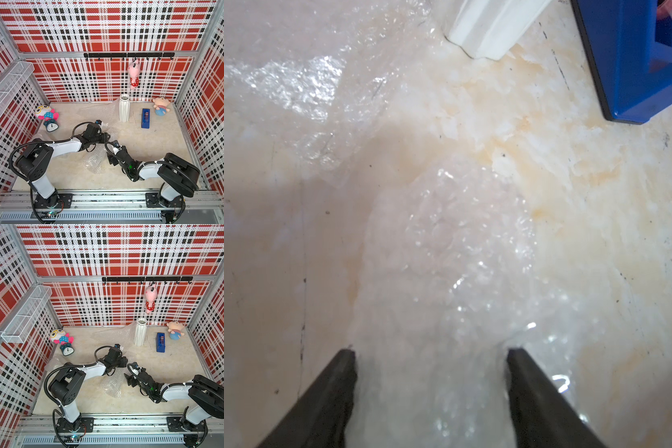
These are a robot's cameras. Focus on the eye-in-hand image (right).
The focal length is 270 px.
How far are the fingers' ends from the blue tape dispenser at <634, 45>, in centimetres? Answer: Roughly 30.9cm.
